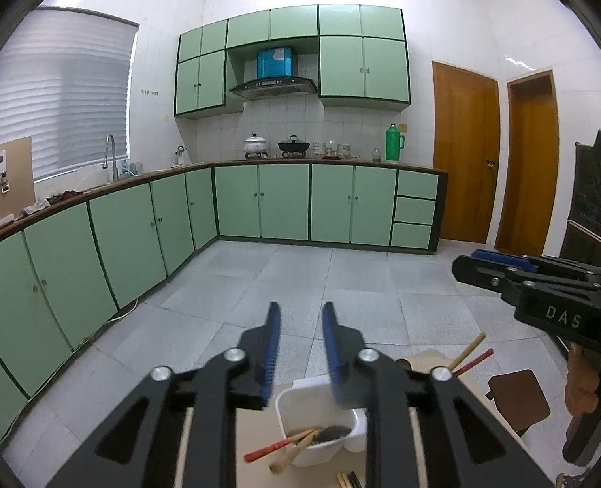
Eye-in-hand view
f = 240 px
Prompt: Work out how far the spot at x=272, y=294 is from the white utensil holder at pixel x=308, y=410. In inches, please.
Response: They're about 51.4 in apart.

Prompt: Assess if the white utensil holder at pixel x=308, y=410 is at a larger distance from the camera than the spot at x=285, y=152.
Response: no

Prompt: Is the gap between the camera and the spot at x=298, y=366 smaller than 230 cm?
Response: yes

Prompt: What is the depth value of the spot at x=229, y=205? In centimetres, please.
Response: I'd estimate 227.1 cm.

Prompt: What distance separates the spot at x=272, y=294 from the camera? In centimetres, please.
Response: The depth is 150.9 cm.

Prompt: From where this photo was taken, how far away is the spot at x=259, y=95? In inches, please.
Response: Its depth is about 85.2 in.

